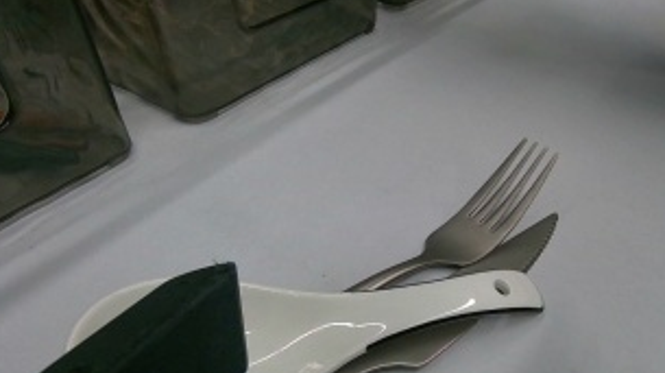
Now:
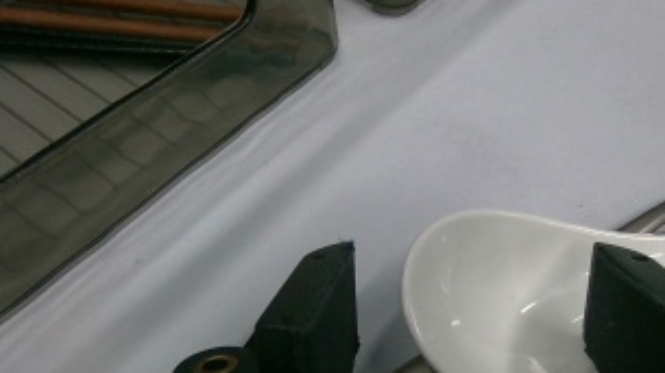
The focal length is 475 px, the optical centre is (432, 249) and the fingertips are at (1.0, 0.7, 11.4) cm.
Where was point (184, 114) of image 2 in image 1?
out of view
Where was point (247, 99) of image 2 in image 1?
[23, 192]
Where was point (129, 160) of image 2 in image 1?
out of view
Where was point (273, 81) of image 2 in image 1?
[54, 177]
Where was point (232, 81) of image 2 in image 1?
[5, 176]
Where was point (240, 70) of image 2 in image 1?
[13, 167]
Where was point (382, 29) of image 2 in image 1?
[180, 134]
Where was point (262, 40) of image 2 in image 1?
[33, 140]
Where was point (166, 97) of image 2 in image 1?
out of view
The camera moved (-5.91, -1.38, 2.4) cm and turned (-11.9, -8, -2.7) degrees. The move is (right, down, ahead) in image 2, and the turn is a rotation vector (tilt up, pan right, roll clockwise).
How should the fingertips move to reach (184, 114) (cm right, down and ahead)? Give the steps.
Match in image 1: out of view, so can't triangulate
Depth by eye ≈ 13.0 cm
Right of the camera = (x − centre x) × depth / focal length = (184 − 432) × 13.0 / 475 = -6.8 cm
Down from the camera = (y − centre y) × depth / focal length = (114 − 249) × 13.0 / 475 = -3.7 cm
Offset = (right, down, depth) − fingertips = (-6.8, -3.7, 13.0) − (1.0, 0.7, 11.4) = (-7.8, -4.4, 1.6) cm
Between the fingers? no
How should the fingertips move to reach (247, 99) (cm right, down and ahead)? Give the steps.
Match in image 1: (23, 192)
Lens distortion: small
Corrected for the turn = (23, 192) rotated by (11.9, 8, 2.7) degrees = (116, 82)
Shift in x = 116 − 247 = -131 px
Pixels from centre = 116 − 432 = -316 px
Depth = (focal length × move right − pixels from centre × move ahead) / shift = (475 × (-5.91) − (-316) × 2.4) / (-131) = (-2807.25 − (-758.4)) / (-131) = -2048.85 / (-131) = 15.6 cm
Right of the camera = (x − centre x) × depth / focal length = (247 − 432) × 15.6 / 475 = -6.1 cm
Down from the camera = (y − centre y) × depth / focal length = (99 − 249) × 15.6 / 475 = -4.9 cm
Offset = (right, down, depth) − fingertips = (-6.1, -4.9, 15.6) − (1.0, 0.7, 11.4) = (-7.1, -5.6, 4.2) cm
Between the fingers? no
